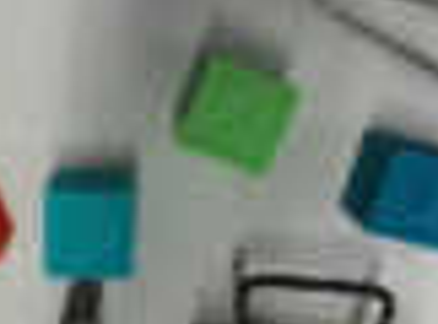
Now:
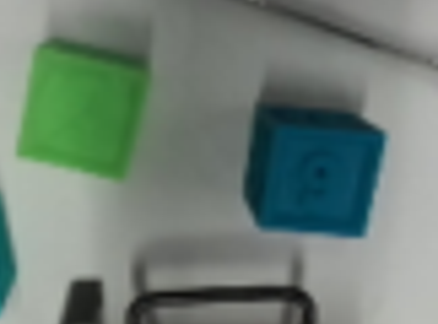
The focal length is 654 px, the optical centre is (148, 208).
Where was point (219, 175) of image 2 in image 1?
[323, 183]
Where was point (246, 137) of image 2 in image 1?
[352, 154]
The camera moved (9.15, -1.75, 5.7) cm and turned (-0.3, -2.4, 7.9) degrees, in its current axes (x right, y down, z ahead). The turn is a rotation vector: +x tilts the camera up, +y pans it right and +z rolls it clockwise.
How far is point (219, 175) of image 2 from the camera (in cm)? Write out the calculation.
In image 1: (323, 183)
Lens distortion: small
Without the rotation = (323, 183) rotated by (0.3, 2.4, -7.9) degrees = (347, 153)
Parallax in x = 347 − 219 = 128 px
Pixels from centre = 347 − 148 = 199 px
Depth = (focal length × move right − pixels from centre × move ahead) ÷ parallax = (654 × 9.15 − 199 × 5.7) ÷ 128 = (5984.1 − 1134.3) ÷ 128 = 4849.8 ÷ 128 = 37.9 cm
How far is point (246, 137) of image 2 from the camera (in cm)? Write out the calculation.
In image 1: (352, 154)
Lens distortion: small
Without the rotation = (352, 154) rotated by (0.3, 2.4, -7.9) degrees = (373, 120)
Parallax in x = 373 − 246 = 127 px
Pixels from centre = 373 − 148 = 225 px
Depth = (focal length × move right − pixels from centre × move ahead) ÷ parallax = (654 × 9.15 − 225 × 5.7) ÷ 127 = (5984.1 − 1282.5) ÷ 127 = 4701.6 ÷ 127 = 37.0 cm
